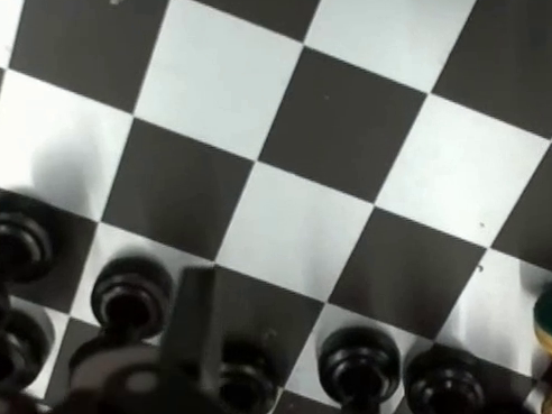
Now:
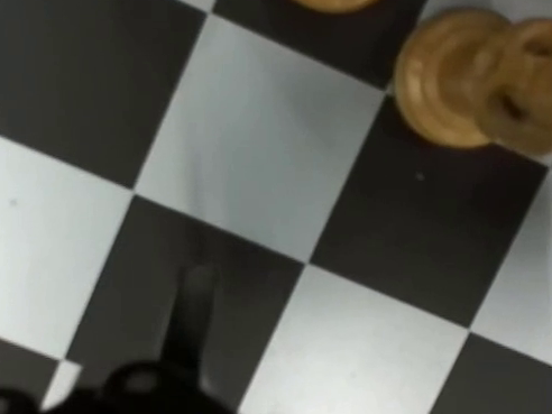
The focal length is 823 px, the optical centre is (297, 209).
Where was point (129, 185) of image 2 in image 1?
out of view
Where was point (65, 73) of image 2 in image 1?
out of view
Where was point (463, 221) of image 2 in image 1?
out of view
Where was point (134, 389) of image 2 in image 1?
on the gripper
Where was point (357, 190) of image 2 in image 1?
out of view
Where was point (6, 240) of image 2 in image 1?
out of view
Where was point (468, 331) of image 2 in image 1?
out of view
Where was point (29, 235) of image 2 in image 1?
out of view
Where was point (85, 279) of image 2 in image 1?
out of view
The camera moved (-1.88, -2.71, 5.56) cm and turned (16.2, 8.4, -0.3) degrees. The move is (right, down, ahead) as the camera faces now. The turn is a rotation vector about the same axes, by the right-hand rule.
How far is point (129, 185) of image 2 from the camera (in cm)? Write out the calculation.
In image 1: out of view, so can't triangulate
Estimated depth ≈ 17.0 cm
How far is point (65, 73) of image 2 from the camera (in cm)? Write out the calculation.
In image 1: out of view, so can't triangulate
Estimated depth ≈ 16.4 cm
